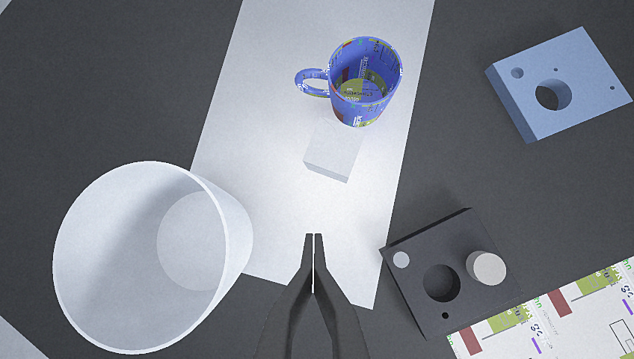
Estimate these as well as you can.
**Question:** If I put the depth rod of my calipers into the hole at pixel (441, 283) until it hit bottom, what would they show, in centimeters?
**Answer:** About 1.7cm

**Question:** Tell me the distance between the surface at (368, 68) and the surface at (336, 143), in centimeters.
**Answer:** About 11.2cm

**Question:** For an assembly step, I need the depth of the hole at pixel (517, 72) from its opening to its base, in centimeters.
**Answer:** About 0.7cm

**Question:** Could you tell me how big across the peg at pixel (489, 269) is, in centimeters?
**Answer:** About 3.1cm

